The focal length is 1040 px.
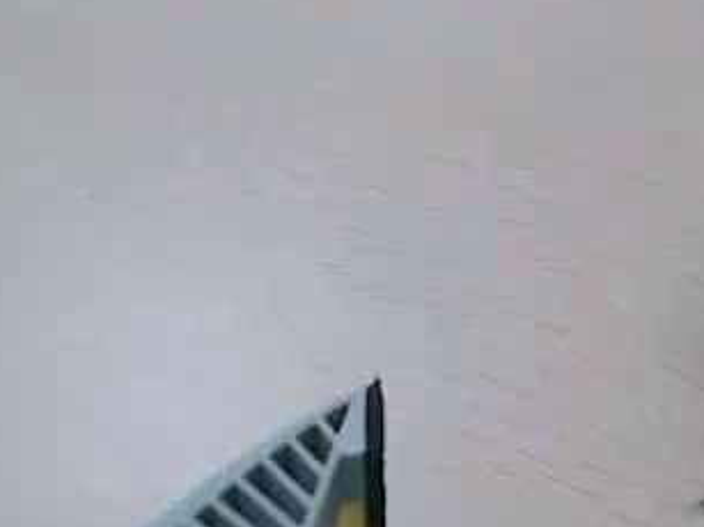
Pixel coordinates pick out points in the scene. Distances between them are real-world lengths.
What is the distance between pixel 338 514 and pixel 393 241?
0.292ft

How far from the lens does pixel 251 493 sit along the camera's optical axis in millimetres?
104

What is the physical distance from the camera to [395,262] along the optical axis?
19.3 cm

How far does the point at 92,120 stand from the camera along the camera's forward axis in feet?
0.689

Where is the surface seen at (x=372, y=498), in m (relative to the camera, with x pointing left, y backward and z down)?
(-0.002, -0.115, 0.026)

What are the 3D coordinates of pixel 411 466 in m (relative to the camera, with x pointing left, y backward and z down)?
(-0.011, -0.193, 0.038)

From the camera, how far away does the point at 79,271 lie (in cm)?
21.1

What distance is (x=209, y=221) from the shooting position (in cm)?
20.3

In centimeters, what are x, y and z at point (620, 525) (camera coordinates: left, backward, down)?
(-4.8, -18.3, 4.7)

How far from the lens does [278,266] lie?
19.9 cm

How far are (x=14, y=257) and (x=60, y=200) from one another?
0.015 metres

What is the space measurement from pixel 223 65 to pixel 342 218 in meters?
0.038

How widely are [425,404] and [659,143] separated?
0.063 metres

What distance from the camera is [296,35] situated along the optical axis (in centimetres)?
19.8

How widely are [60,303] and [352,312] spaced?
0.060m

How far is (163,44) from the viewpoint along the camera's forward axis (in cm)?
20.5

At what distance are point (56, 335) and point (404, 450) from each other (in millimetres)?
74

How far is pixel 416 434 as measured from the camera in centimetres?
19.3
